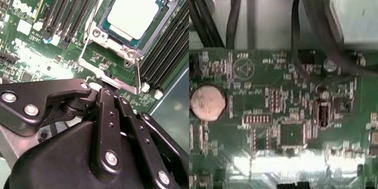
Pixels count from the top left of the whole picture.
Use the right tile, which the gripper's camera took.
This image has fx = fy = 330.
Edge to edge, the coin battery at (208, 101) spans 2.0 cm.
